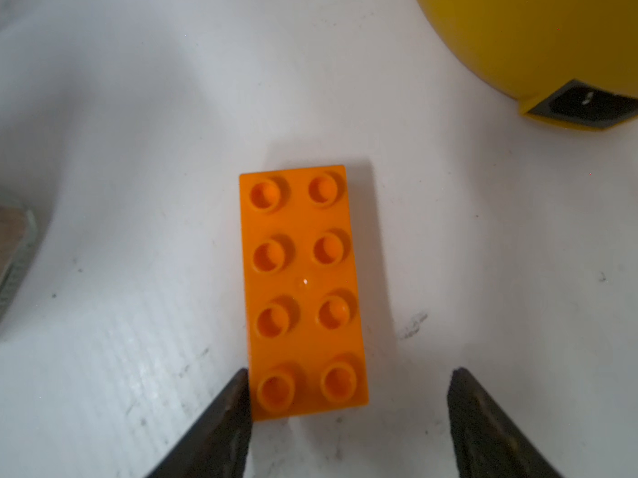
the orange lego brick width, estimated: 3.1 centimeters
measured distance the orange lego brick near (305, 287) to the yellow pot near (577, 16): 9.7 centimeters
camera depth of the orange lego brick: 8.5 centimeters
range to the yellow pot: 7.7 centimeters
